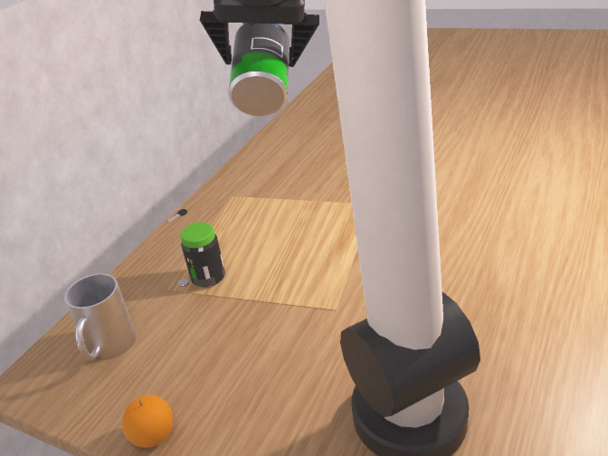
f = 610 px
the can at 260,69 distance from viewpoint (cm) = 73.0
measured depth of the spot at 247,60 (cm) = 74.2
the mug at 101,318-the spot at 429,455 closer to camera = spot at 429,455
